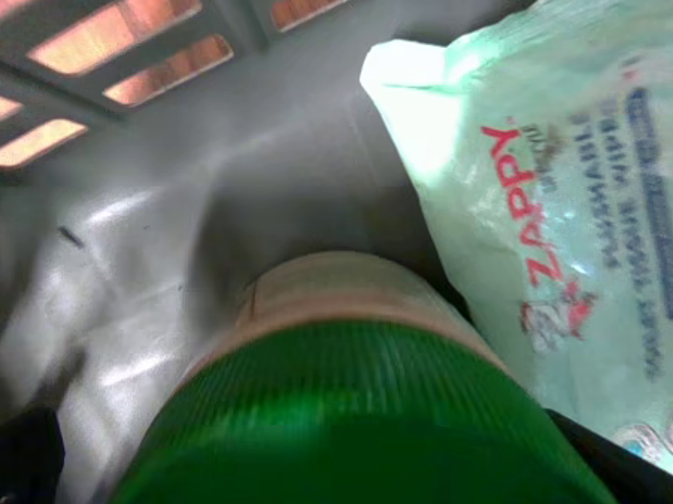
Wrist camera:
axial distance tip to the green packet = 2.8 cm
L/R of the green packet w.r.t. gripper = Right
tool-frame up/down offset to the green packet = Up by 5.6 cm
